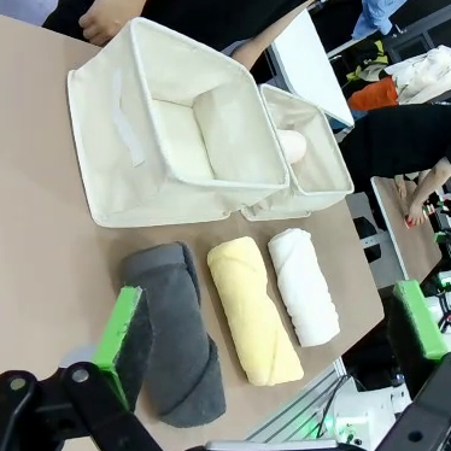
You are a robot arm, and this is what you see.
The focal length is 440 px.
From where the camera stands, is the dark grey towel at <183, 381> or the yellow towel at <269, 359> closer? dark grey towel
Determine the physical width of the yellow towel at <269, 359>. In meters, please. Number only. 0.070
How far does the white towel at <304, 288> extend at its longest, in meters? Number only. 0.213
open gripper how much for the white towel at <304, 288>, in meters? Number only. 0.081
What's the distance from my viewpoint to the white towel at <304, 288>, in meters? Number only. 0.736
